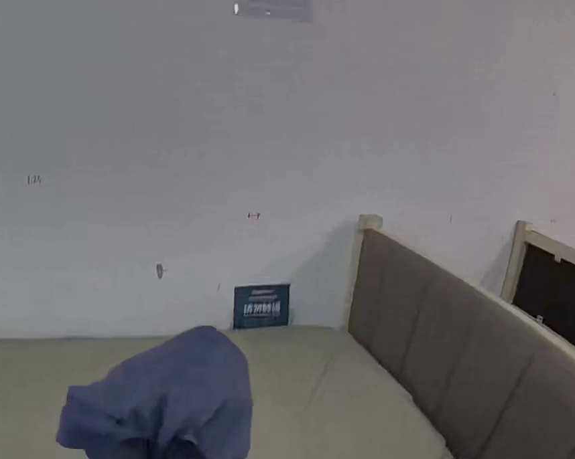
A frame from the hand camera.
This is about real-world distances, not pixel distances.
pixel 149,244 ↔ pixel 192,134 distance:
326 millimetres
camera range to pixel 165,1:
867 millimetres
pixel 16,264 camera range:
870 millimetres
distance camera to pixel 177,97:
939 millimetres
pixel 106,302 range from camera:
990 millimetres
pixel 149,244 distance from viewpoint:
1002 millimetres
